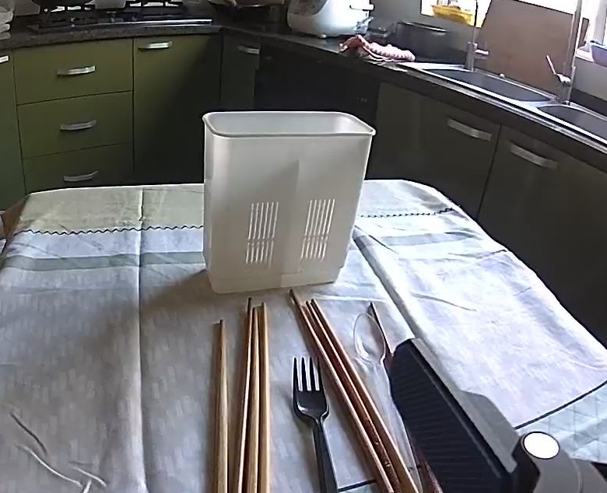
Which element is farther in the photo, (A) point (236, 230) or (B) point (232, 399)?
(A) point (236, 230)

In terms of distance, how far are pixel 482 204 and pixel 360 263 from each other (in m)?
0.72

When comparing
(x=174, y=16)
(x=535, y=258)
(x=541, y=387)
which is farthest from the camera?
(x=174, y=16)

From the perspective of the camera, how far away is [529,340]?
0.44 m

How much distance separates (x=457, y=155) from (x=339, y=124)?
31.12 inches

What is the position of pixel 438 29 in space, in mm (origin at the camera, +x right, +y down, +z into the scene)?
(524, -756, 1566)

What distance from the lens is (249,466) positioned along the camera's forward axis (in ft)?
0.94

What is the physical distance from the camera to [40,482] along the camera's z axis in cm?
23.9

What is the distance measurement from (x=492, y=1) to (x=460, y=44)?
21.2cm

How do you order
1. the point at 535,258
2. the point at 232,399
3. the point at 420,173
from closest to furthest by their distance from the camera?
the point at 232,399 < the point at 535,258 < the point at 420,173

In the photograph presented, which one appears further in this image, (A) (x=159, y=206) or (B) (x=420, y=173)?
(B) (x=420, y=173)

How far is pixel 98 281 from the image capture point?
1.382ft

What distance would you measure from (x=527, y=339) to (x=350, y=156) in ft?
0.84

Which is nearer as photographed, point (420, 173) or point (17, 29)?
point (420, 173)

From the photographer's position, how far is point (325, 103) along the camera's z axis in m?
1.47

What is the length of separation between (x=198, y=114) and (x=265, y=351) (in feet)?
5.74

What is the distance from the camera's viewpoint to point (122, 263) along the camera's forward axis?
1.490ft

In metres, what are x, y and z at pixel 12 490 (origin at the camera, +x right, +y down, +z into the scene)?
(-0.168, 0.157, 0.228)

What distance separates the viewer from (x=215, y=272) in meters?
0.42

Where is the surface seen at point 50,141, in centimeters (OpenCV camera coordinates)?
(-95.1, -39.7, 160.3)

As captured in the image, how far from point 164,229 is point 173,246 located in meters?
0.04

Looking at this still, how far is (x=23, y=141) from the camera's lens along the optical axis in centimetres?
153.1

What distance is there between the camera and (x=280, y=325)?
415 millimetres
